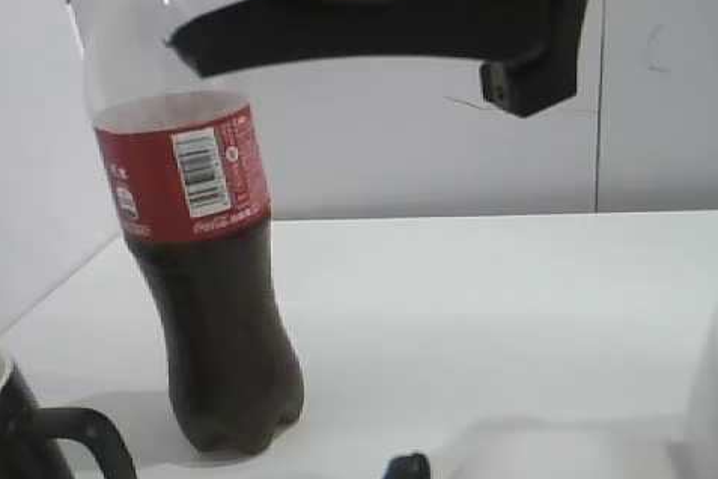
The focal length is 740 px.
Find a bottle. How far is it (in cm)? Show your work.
Pixel: (175, 133)
Edge pixels: (124, 232), (266, 192)
Span in pixels = sqrt((266 - 124)**2 + (232 - 192)**2) = 148 px
Physical span ~ 5.8 cm
Depth = focal length * physical span / span in pixels = 740 * 5.8 / 148 = 29.0 cm
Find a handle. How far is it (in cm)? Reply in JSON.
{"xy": [85, 427], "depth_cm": 25.7}
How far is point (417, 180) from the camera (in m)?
0.616
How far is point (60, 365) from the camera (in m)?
0.434
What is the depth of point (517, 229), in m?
0.565
